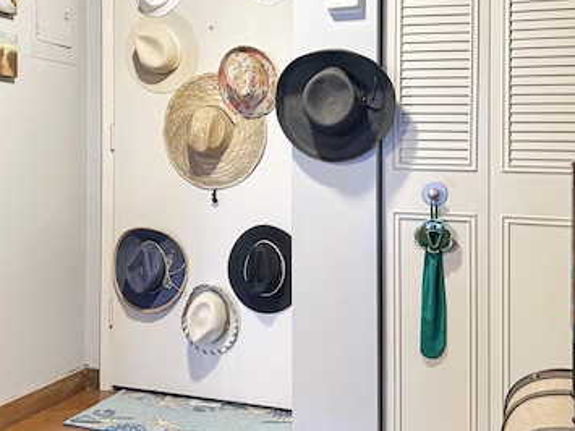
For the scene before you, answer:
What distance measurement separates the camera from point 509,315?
96.5 inches

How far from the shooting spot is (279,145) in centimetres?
333

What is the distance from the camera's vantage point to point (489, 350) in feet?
8.10

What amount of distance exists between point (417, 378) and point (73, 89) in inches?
77.4

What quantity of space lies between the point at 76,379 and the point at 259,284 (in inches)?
38.7

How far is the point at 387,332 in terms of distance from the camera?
2.54 m

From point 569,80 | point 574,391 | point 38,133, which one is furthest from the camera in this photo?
point 38,133

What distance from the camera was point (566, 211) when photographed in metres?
2.39

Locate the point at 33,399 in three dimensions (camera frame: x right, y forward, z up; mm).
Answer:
(-1049, 3272, -757)

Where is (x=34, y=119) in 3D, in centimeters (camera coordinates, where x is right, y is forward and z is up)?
(-105, 322, 40)

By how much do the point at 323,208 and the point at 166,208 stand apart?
3.80 ft

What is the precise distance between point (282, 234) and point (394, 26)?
3.75 feet

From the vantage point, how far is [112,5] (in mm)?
3483

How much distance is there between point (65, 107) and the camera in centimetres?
343

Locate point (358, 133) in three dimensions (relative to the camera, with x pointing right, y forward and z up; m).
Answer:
(0.22, 2.46, 0.25)

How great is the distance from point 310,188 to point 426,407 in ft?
2.47

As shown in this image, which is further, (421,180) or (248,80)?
(248,80)

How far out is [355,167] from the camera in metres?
2.50

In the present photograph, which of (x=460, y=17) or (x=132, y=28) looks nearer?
(x=460, y=17)

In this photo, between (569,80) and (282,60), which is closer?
(569,80)

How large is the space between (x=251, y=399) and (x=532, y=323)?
1.39m

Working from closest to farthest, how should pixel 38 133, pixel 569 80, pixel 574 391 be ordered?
pixel 574 391 < pixel 569 80 < pixel 38 133

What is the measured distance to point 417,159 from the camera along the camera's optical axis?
2.48 m
